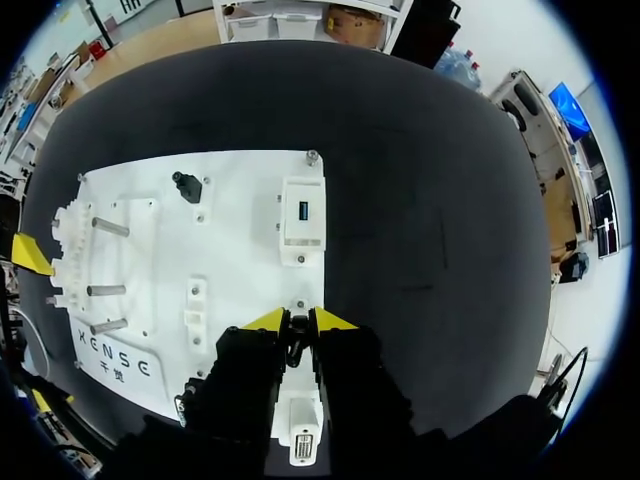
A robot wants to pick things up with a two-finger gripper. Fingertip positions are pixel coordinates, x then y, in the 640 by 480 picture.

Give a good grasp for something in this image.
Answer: [[266, 218], [338, 219]]

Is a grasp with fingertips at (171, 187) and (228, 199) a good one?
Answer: Yes

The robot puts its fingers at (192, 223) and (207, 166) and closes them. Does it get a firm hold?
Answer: Yes

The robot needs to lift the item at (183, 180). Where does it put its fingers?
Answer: [[170, 193], [225, 197]]

